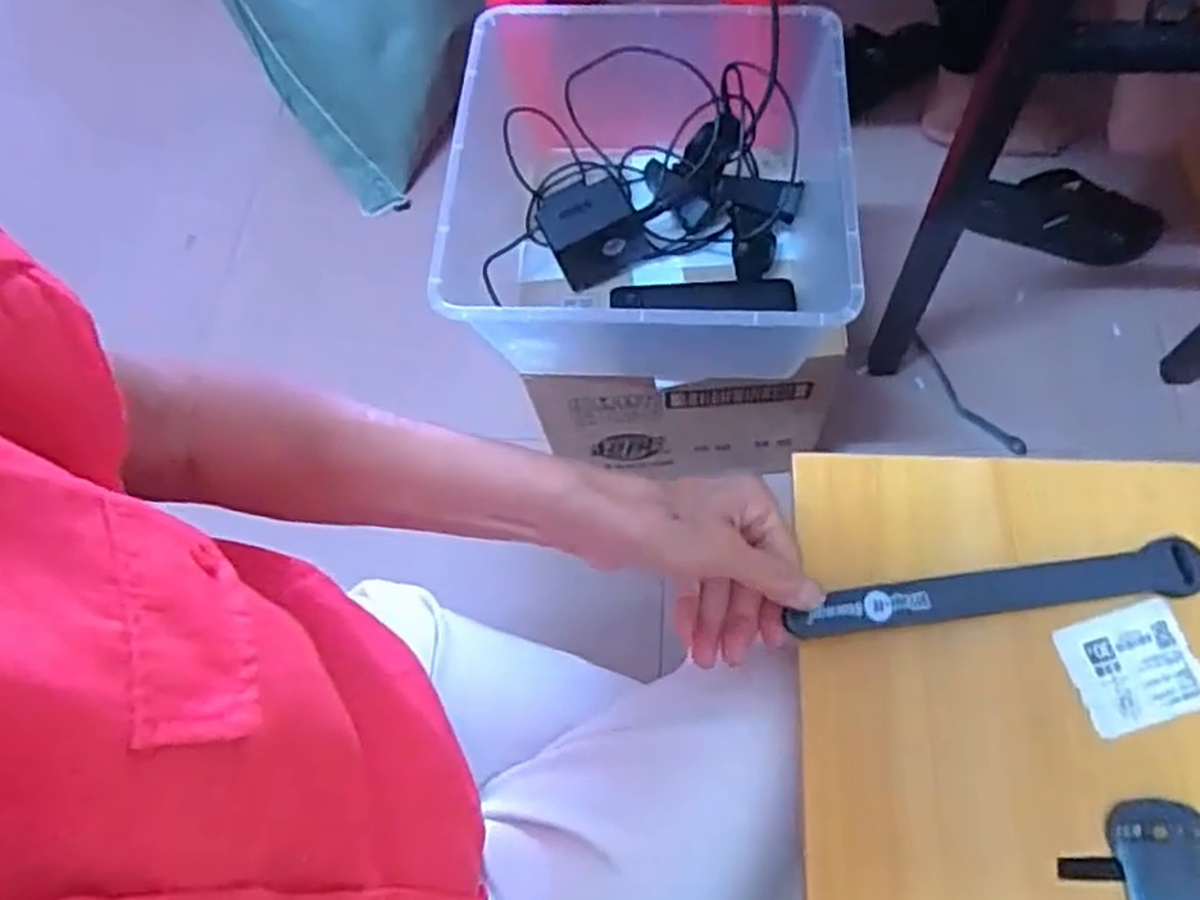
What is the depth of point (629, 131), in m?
0.614
